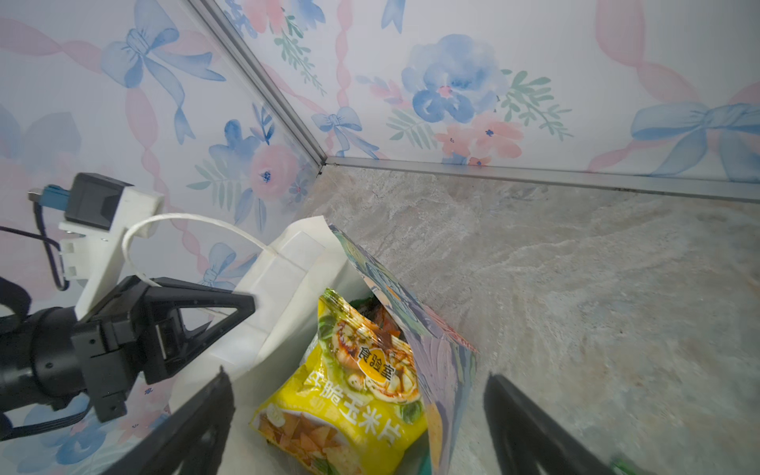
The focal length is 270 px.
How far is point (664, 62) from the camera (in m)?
0.28
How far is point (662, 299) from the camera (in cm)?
30.2
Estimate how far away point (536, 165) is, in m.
0.45
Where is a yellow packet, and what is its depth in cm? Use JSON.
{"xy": [344, 416], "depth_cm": 20.3}
